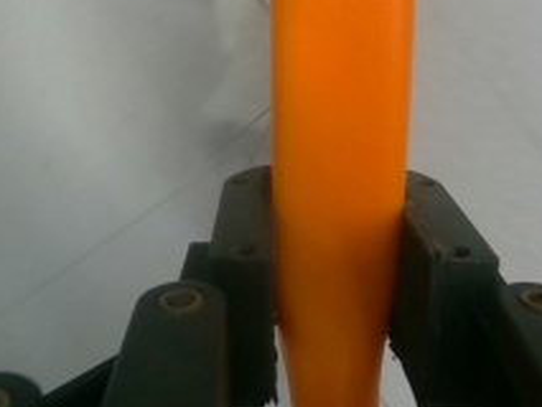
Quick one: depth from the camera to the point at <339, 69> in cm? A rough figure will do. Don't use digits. Eight centimetres.
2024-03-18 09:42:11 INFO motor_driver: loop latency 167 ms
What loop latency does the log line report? The log line reports a loop latency of 167 ms.
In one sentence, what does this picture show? It shows a close-up of a dark robotic gripper holding a long orange object over a pale surface.
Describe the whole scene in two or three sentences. A dark gripper with two jaws is closed around a smooth, bright orange object that runs from the top of the picture to the bottom. Behind it is a plain, pale grey-white surface with a thin line running diagonally across it.
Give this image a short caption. Gripper holding an orange object
